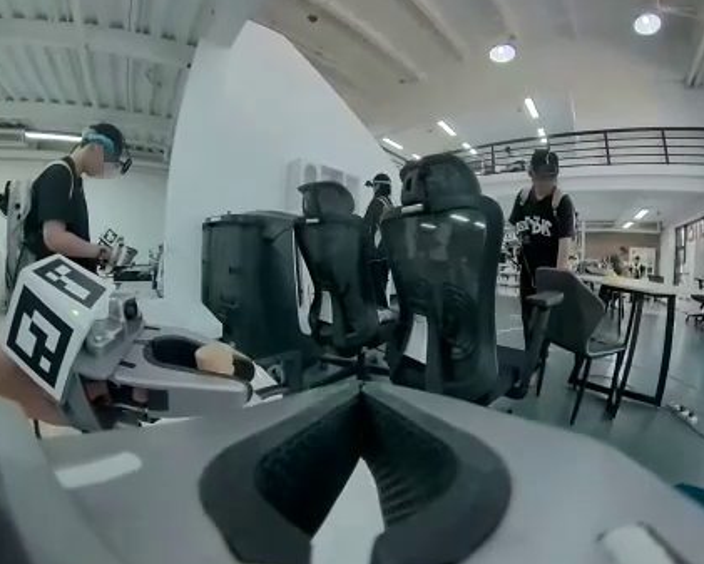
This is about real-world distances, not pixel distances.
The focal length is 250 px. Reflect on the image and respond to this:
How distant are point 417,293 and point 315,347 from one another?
40.83 inches

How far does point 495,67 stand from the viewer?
3755mm

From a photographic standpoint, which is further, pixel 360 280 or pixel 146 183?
pixel 146 183

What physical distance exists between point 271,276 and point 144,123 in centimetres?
302.4

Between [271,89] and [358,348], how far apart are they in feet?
9.03

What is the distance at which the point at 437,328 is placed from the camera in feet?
2.54

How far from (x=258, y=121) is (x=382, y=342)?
2.42 meters

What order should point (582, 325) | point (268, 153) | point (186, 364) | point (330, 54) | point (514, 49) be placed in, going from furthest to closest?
point (330, 54) > point (514, 49) > point (268, 153) > point (582, 325) > point (186, 364)

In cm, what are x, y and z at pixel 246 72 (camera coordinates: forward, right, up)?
(202.2, -113.0, 214.1)

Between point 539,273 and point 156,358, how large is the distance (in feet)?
4.50

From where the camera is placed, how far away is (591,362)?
3.019 ft

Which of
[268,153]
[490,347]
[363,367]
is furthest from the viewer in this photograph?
[268,153]

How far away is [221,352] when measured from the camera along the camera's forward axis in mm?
194

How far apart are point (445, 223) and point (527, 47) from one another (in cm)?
595.2

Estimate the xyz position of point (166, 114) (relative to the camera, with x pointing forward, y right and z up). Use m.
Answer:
(2.326, -2.320, 1.992)

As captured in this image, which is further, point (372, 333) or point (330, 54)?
point (330, 54)

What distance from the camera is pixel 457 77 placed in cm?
431.1

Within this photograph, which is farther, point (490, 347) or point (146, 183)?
point (146, 183)

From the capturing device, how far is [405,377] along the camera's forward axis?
870mm

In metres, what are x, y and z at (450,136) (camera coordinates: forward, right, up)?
(5.465, 2.478, 3.643)

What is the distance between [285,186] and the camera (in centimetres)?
251.5

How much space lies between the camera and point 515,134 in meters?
4.67

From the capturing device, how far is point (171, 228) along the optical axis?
135.8 centimetres
